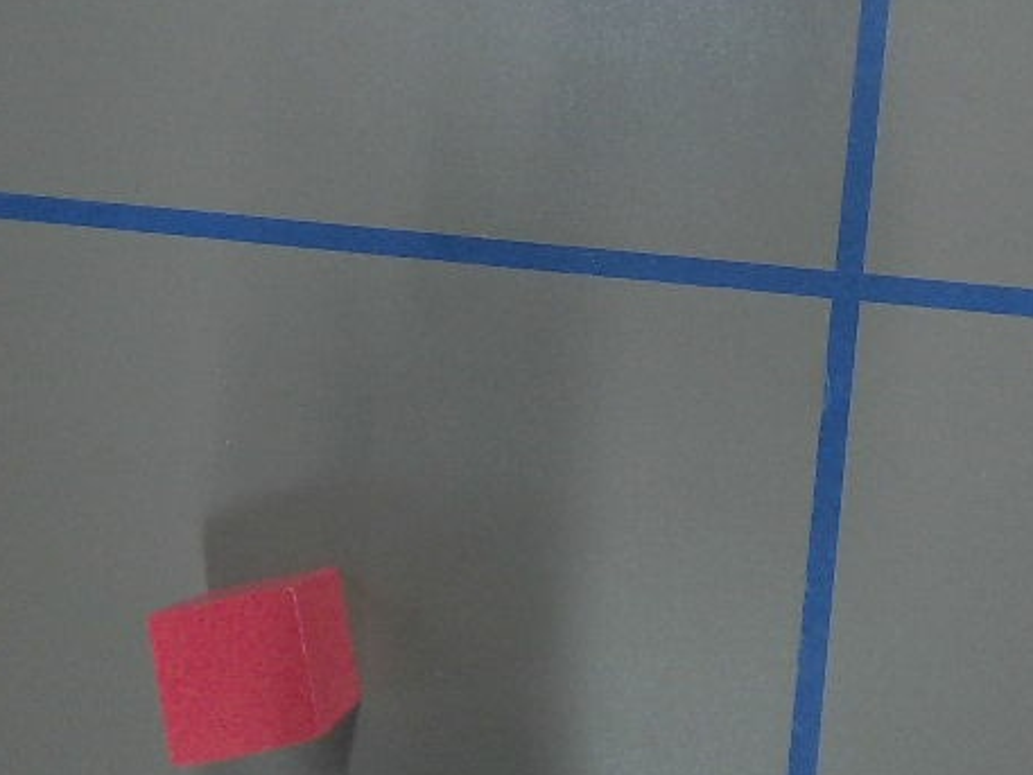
Q1. If I'm looking through this camera, how far away is the small matte red cube @ (258, 672)? [inches] No need to be exact. Write numbers in words.
A1. Thirteen inches.

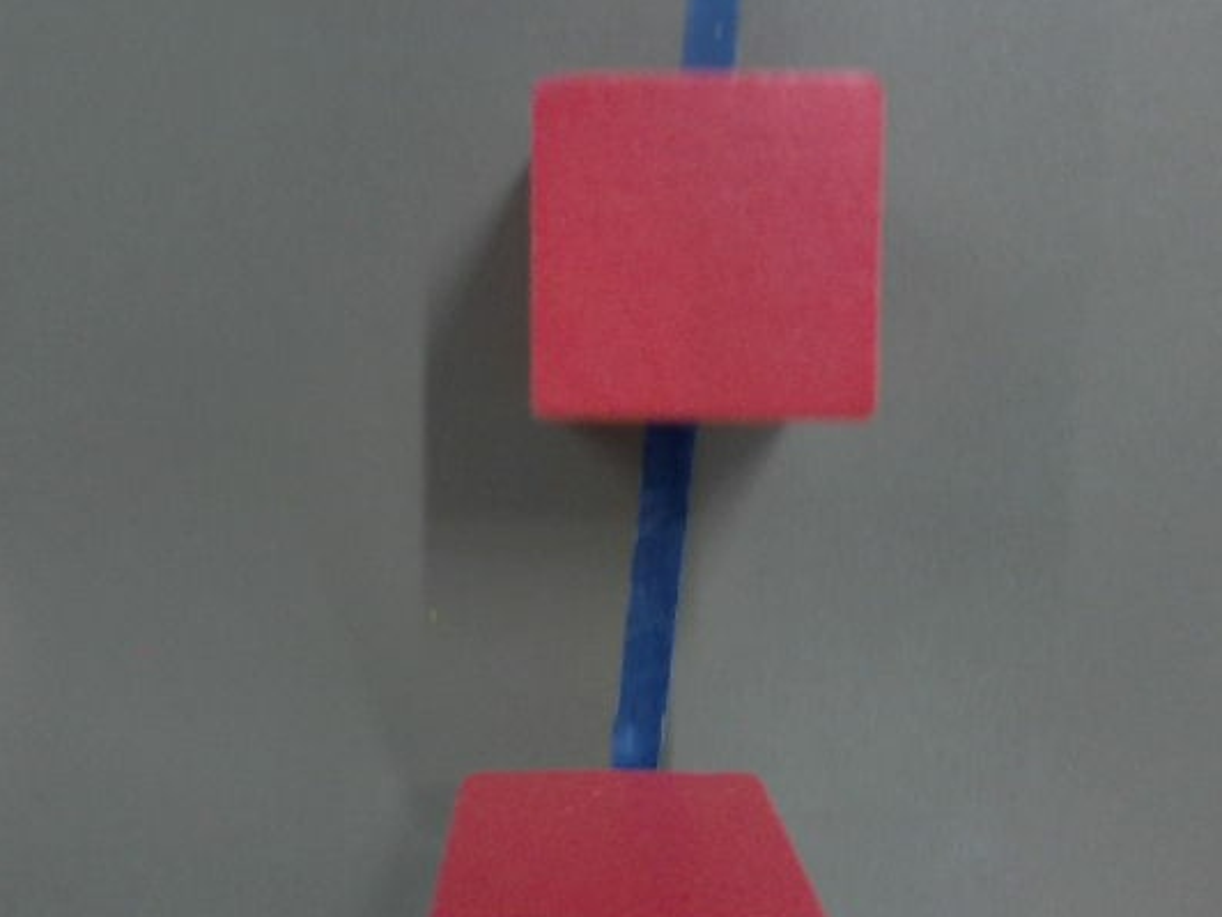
Q2. If I'm looking through this camera, how far away is the block @ (704, 201)? [inches] No need to be exact. Write numbers in words.
A2. Six inches.

